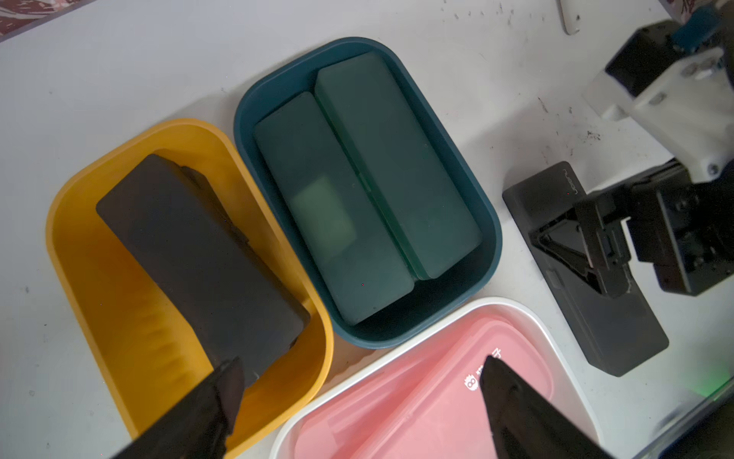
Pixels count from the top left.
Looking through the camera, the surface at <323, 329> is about 20cm away.
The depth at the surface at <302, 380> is 21cm.
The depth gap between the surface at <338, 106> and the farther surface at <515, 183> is 7cm.
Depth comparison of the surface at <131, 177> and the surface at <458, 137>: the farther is the surface at <458, 137>.
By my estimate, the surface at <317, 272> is 22cm from the camera.
